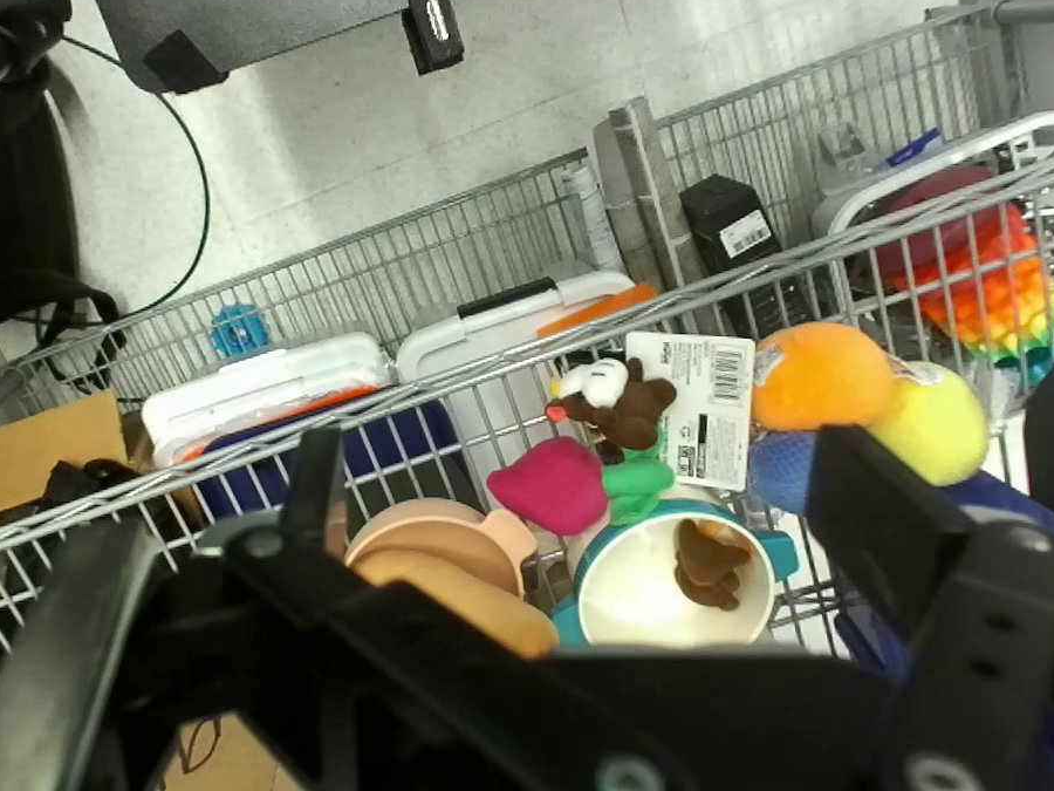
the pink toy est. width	6 cm
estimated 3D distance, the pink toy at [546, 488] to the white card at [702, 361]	12 cm
